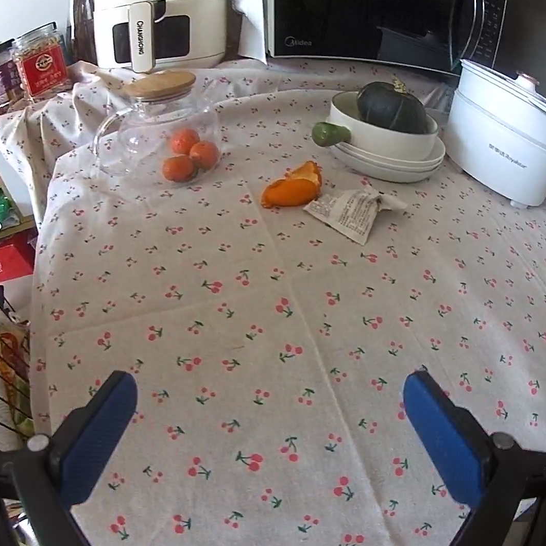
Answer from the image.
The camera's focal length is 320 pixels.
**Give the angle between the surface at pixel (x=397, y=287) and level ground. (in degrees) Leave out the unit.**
0

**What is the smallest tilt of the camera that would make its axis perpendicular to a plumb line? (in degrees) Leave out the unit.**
51

